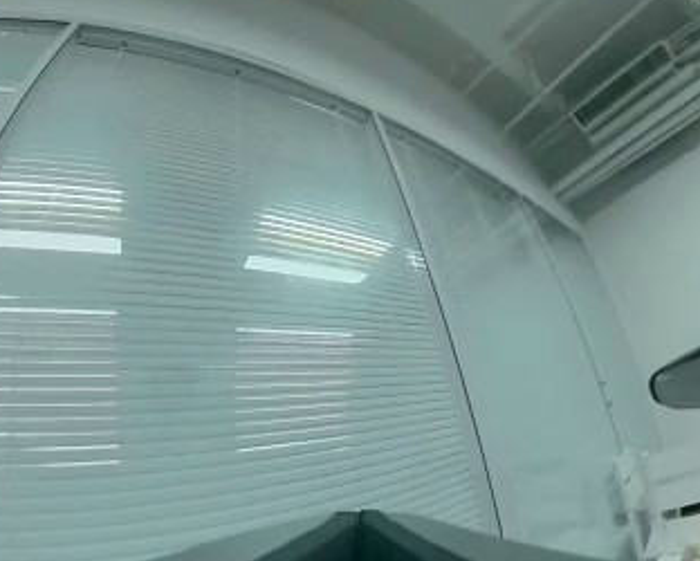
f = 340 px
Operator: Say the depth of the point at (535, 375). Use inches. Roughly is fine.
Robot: 41 in
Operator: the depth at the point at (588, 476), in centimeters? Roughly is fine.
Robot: 94 cm
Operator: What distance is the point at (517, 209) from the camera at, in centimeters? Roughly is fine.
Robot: 185 cm
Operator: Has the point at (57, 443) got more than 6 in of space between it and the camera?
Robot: Yes
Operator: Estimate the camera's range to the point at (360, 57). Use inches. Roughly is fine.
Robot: 70 in
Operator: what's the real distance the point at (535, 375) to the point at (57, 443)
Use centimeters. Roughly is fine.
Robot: 127 cm
